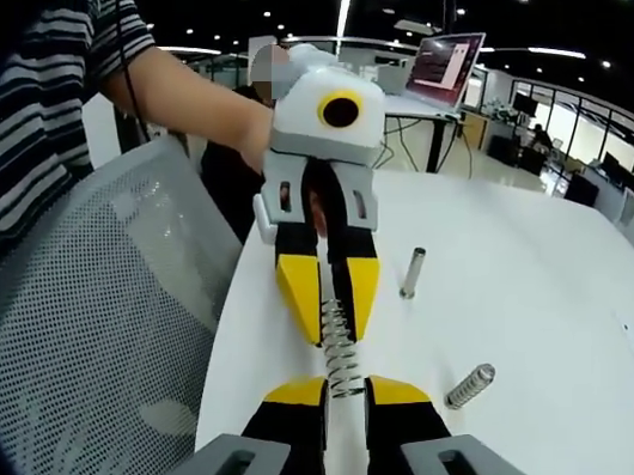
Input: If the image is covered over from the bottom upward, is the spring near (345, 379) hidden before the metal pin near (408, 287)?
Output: yes
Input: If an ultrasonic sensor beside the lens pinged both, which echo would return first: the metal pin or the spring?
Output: the spring
